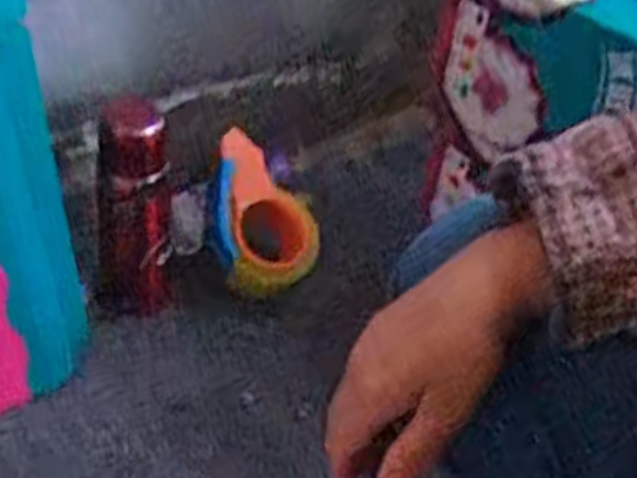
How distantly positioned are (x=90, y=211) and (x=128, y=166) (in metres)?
0.187

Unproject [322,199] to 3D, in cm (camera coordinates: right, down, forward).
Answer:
(0.5, -4.8, 116.5)

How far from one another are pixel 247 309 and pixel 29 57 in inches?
13.80

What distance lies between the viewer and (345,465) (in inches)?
18.79

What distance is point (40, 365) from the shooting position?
940mm

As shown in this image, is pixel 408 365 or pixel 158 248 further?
pixel 158 248

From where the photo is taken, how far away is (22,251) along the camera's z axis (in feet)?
3.065

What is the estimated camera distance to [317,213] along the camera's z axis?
3.802ft

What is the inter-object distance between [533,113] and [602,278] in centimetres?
33.2

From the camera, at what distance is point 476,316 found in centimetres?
44.3

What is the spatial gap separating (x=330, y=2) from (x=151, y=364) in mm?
474

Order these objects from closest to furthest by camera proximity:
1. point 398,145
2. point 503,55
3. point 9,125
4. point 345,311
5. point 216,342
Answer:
1. point 503,55
2. point 9,125
3. point 216,342
4. point 345,311
5. point 398,145

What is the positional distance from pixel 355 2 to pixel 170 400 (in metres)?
0.520

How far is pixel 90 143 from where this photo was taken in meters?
1.013

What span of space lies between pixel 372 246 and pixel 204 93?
353mm

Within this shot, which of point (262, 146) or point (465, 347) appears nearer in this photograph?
point (465, 347)

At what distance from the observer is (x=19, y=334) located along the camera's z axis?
0.892 meters

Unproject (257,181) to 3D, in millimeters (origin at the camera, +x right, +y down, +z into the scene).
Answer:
(-68, -64, 1046)

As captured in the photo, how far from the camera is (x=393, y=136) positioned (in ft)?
4.087

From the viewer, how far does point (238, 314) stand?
1021mm

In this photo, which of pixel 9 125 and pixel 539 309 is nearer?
pixel 539 309

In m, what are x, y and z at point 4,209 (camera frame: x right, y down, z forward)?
(-0.310, -0.029, 0.917)

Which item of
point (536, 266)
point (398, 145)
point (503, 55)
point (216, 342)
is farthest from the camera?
point (398, 145)
